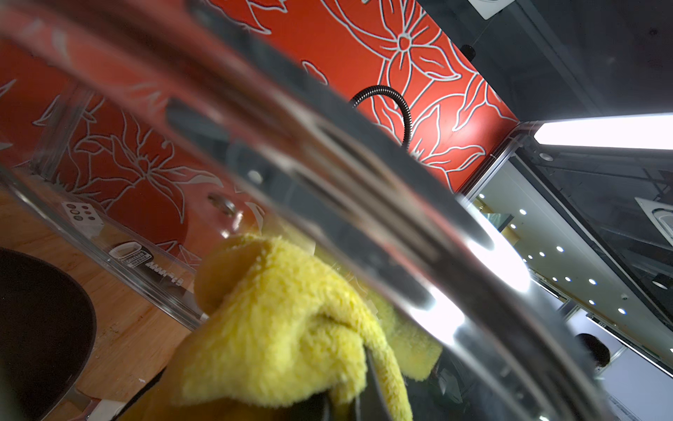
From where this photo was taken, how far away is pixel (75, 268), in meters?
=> About 0.486 meters.
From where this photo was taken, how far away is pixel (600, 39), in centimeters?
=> About 195.6 centimeters.
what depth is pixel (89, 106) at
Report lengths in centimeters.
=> About 61.4 centimeters.
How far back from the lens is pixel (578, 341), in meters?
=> About 0.100 meters.
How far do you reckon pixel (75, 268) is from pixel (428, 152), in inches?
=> About 35.4 inches.
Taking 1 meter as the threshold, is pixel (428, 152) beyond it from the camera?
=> No.
